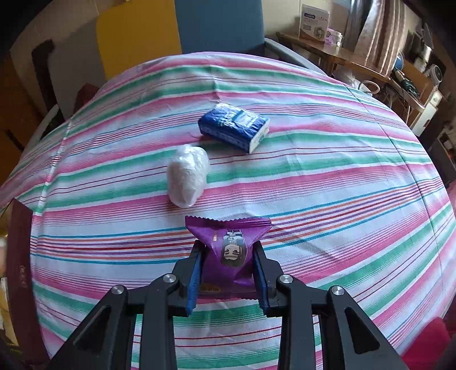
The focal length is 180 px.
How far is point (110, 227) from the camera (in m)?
0.16
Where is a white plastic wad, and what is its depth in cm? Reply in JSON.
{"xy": [186, 174], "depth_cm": 14.9}
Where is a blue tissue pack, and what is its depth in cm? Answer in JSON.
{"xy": [233, 126], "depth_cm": 18.5}
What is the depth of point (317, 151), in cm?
20.0
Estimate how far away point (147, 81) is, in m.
0.24
